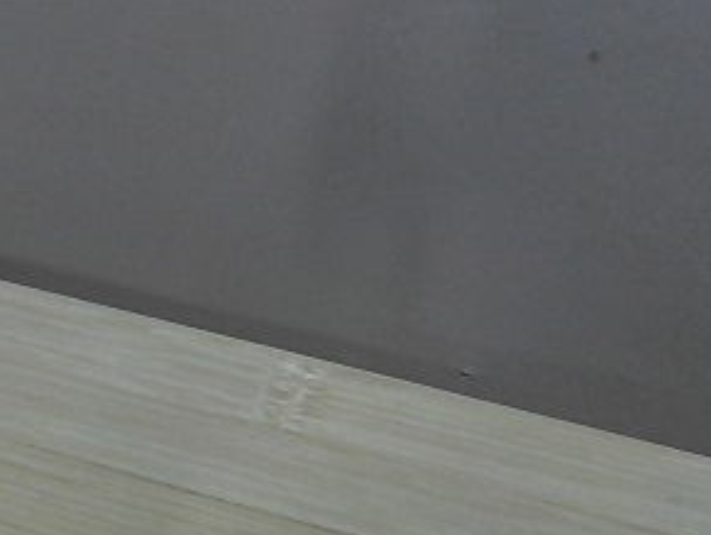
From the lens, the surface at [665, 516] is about 28 centimetres away.
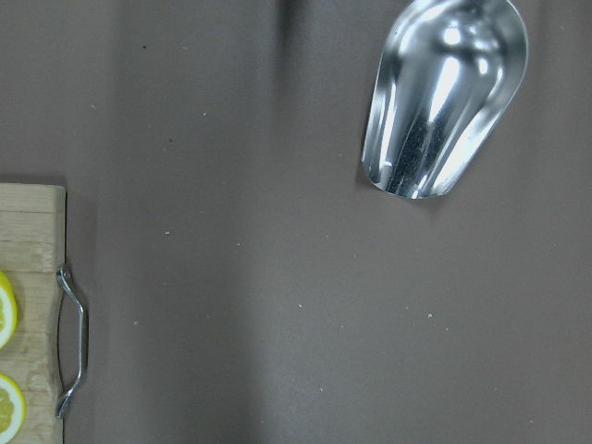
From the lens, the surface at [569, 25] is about 33 centimetres away.
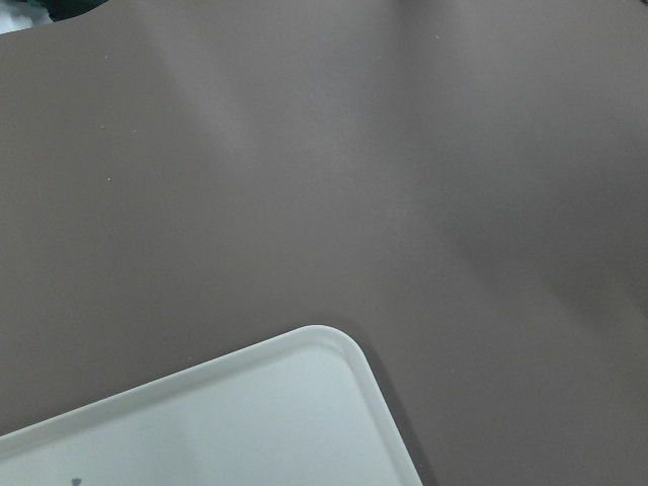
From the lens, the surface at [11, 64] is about 43 centimetres away.
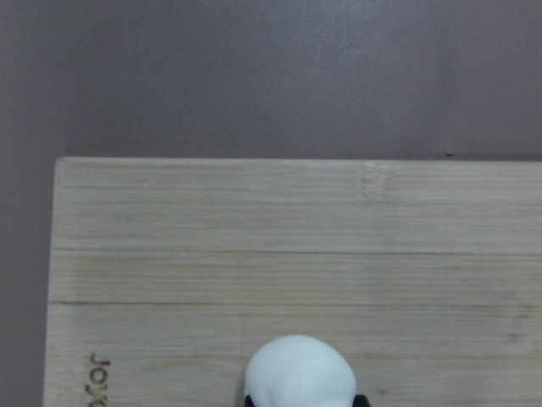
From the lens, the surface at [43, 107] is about 19 centimetres away.
